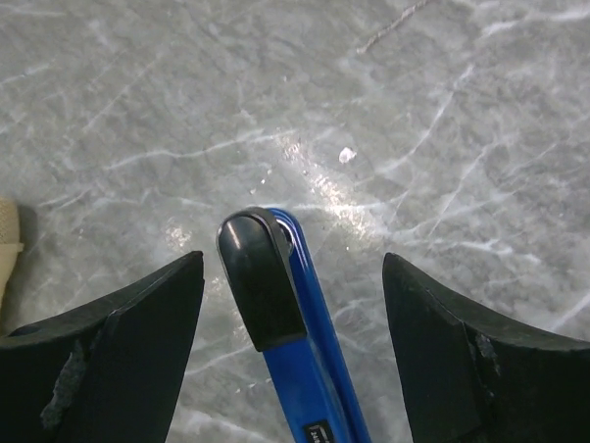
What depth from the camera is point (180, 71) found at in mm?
259

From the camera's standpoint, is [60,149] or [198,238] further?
[60,149]

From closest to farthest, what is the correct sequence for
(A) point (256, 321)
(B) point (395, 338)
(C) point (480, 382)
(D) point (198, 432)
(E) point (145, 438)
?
(C) point (480, 382) < (E) point (145, 438) < (B) point (395, 338) < (A) point (256, 321) < (D) point (198, 432)

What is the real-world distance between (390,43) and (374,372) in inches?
7.74

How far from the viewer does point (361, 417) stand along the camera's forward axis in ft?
0.690

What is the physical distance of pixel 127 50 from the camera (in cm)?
26.8

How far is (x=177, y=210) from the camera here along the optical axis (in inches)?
9.77

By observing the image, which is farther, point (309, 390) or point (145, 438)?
point (309, 390)

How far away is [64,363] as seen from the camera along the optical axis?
68 millimetres

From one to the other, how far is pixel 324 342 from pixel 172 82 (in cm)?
19.4

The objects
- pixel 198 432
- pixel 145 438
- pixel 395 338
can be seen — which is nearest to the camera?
pixel 145 438

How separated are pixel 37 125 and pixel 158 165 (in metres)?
0.100

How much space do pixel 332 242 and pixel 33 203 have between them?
0.209m

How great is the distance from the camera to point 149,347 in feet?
0.335

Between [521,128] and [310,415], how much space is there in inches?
7.55

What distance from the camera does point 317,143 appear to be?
236 mm

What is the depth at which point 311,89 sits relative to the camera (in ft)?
0.789

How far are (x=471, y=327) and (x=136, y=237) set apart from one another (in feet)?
0.731

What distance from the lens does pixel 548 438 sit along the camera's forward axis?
0.170 ft

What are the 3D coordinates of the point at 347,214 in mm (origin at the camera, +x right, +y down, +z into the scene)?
(31, -4, 228)

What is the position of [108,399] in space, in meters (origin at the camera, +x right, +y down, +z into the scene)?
(-0.039, 0.037, 0.082)

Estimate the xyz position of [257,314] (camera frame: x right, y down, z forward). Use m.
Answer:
(-0.017, 0.042, 0.174)

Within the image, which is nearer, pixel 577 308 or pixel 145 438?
pixel 145 438
